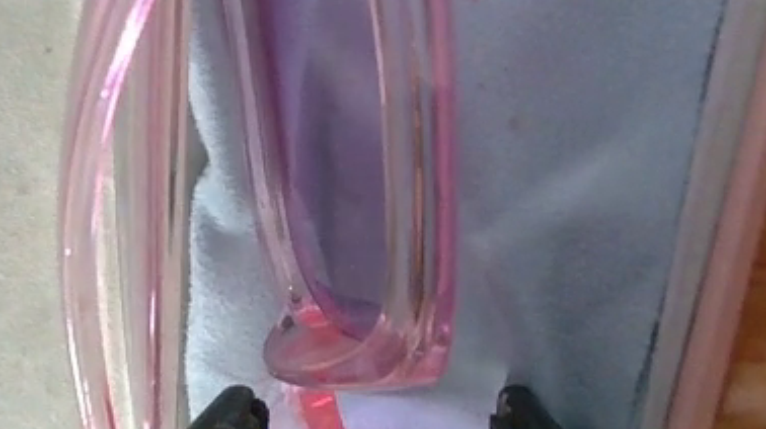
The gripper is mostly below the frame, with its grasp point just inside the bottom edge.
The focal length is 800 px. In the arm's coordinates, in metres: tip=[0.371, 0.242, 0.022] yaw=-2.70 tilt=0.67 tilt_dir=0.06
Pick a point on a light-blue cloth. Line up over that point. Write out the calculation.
Light-blue cloth: pixel (588, 33)
Where the gripper would land: (395, 404)
Gap right in the image ≈ 0.021 m
Gap up in the image ≈ 0.047 m
Image right, in the arm's axes = (cos(yaw), sin(yaw)) = (cos(-2.70), sin(-2.70)) = (-0.904, -0.427)
Image up, in the arm's axes = (-sin(yaw), cos(yaw)) = (0.427, -0.904)
Move = gap right × image right + gap up × image up = 0.021 × (-0.904, -0.427) + 0.047 × (0.427, -0.904) = (0.001, -0.051) m
New position = tip + move = (0.371, 0.242) + (0.001, -0.051) = (0.372, 0.191) m
Distance to move = √(0.001² + (-0.051)²) = 0.051 m
Lined up before the move (within 0.02 m)? 0.051 ≥ 0.02, so no
